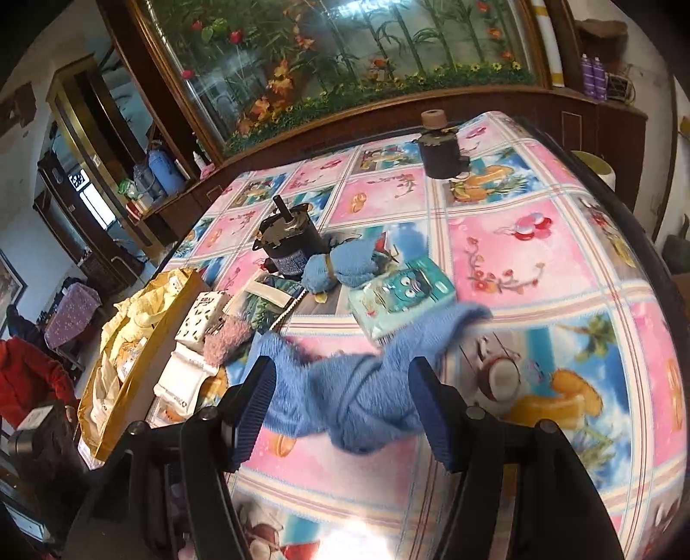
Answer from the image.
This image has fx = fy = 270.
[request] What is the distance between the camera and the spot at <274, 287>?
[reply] I'd say 26.5 cm.
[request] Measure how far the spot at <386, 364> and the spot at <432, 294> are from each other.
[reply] Approximately 7.1 cm.
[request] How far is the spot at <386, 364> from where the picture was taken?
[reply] Looks like 14.6 cm.
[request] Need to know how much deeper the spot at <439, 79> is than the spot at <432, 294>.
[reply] Around 64.3 cm, I think.
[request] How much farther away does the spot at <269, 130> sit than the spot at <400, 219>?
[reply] Approximately 86.5 cm.
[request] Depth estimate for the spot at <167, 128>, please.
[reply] Depth: 112.8 cm.
